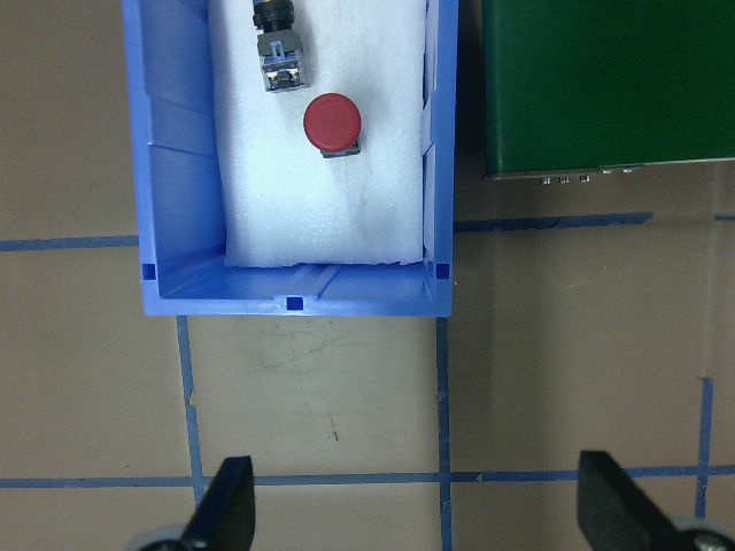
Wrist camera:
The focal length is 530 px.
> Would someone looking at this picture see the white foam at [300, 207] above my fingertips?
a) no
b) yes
b)
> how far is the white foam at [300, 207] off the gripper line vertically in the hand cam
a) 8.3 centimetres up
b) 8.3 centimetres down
a)
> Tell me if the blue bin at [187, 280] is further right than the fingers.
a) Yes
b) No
b)
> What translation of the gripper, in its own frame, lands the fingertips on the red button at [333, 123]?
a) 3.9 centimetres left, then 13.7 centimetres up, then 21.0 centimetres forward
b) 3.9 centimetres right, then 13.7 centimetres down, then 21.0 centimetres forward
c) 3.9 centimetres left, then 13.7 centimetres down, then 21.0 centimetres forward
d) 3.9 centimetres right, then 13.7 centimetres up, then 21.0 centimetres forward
a)
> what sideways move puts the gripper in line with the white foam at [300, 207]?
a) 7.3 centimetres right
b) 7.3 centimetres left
b)
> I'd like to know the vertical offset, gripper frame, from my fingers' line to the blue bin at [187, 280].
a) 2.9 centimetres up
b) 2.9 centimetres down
a)
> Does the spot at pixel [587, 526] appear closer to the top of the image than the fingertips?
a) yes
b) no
b)
